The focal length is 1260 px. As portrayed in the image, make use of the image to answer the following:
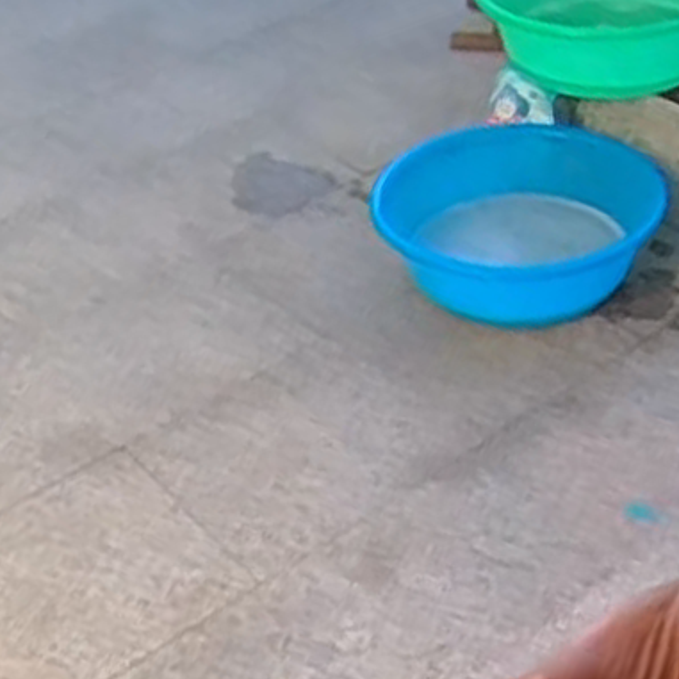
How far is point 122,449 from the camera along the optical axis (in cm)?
150.7

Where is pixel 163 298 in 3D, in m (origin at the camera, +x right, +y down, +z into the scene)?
(-0.242, -0.057, 1.748)

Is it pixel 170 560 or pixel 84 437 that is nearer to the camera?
pixel 170 560

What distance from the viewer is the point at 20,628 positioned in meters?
1.299

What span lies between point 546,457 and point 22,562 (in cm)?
58.4

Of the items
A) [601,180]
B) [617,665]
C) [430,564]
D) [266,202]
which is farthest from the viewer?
[266,202]

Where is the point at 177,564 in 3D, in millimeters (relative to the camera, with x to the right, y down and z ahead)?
(-170, 236, 1342)

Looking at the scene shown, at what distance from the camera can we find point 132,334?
66.65 inches

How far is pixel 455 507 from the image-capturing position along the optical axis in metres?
1.372

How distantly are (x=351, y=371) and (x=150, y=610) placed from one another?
414 mm

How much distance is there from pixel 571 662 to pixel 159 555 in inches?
38.11

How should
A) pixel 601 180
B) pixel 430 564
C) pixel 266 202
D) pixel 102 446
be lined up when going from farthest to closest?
pixel 266 202
pixel 601 180
pixel 102 446
pixel 430 564

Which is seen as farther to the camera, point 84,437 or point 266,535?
point 84,437

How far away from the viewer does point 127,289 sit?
5.847ft

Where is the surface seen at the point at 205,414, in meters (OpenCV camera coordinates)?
(-0.161, 0.091, 1.539)

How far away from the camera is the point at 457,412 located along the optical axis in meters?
1.493

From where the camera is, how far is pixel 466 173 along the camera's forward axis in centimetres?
177.7

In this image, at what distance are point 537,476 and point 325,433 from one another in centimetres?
25.4

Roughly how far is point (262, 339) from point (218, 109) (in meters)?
0.617

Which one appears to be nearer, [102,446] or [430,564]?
[430,564]

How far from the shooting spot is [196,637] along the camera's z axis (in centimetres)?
126.3

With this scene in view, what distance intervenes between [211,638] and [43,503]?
299 millimetres

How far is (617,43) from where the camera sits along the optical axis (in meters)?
1.650
